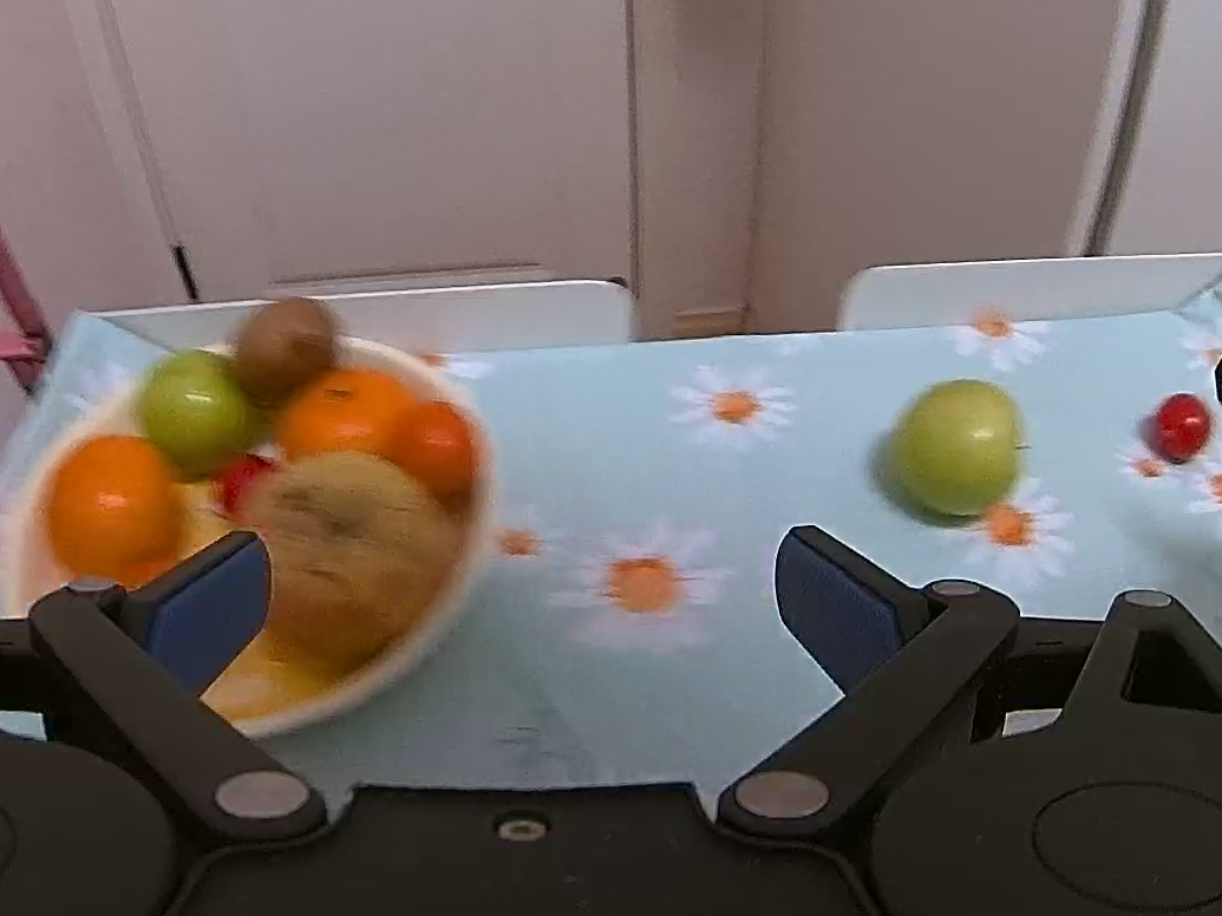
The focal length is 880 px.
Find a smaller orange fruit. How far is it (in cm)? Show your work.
Location: (437, 449)
Endpoints: (404, 419), (480, 481)
Size in pixels = √((480 - 404)² + (481 - 419)²) = 98 px
Physical size ≈ 3.5 cm
Depth = focal length · physical size / size in pixels = 880 · 3.5 / 98 = 31.4 cm
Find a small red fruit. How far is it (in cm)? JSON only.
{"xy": [1181, 429], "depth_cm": 31.8}
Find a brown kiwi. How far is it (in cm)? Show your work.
Location: (289, 334)
Endpoints: (237, 379), (332, 311)
Size in pixels = √((332 - 237)² + (379 - 311)²) = 117 px
Physical size ≈ 4.7 cm
Depth = focal length · physical size / size in pixels = 880 · 4.7 / 117 = 35.4 cm
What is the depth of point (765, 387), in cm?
39.0
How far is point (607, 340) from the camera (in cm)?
41.7
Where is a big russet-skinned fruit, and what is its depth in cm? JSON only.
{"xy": [358, 564], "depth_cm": 25.6}
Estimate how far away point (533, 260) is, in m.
1.437
